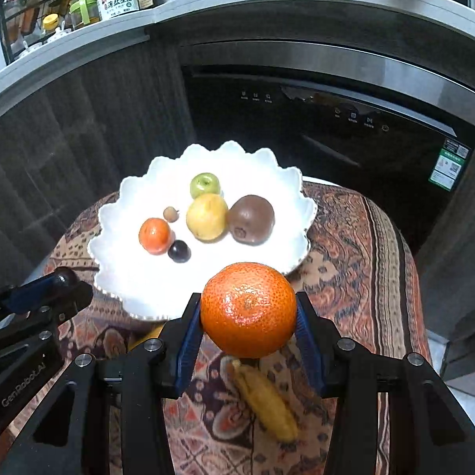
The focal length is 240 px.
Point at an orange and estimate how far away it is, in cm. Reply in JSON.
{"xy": [247, 303], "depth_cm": 9.6}
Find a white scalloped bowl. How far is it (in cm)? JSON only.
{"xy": [153, 287], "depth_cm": 28.2}
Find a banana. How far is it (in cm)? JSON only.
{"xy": [256, 389], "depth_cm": 19.0}
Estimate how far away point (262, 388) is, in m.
0.190
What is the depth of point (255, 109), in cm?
43.9
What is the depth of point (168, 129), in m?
0.568
